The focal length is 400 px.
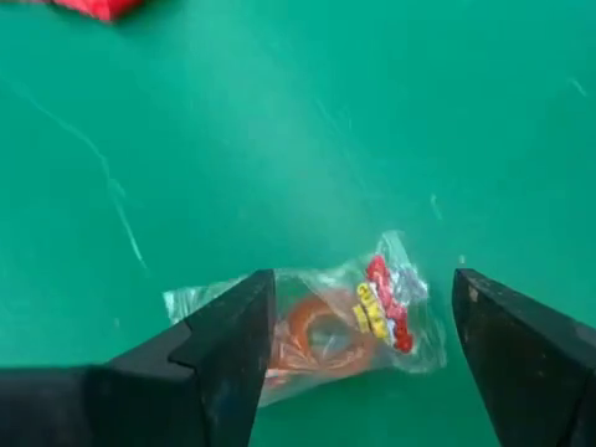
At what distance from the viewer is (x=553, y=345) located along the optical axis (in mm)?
64

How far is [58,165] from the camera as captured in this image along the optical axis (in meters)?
0.136

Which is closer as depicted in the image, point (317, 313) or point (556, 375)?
point (556, 375)

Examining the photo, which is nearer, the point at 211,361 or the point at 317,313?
the point at 211,361

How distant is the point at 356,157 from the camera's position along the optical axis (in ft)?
0.432

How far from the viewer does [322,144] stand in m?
0.134

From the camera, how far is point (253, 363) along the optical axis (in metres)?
0.084

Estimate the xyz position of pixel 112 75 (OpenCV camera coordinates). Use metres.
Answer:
(-0.064, -0.051, 0.143)

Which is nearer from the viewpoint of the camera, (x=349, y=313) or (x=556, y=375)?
(x=556, y=375)

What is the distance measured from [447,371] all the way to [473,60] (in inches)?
4.15

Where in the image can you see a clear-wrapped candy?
(318, 325)

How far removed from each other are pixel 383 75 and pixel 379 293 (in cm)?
7.6

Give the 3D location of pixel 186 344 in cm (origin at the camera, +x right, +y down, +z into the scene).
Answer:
(-1.8, 2.0, 6.7)

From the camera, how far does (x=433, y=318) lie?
0.388 feet

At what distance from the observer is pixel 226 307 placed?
81 mm

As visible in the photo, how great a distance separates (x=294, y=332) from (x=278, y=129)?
65 millimetres

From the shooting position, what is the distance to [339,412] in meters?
0.114

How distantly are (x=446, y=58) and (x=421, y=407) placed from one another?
115 millimetres
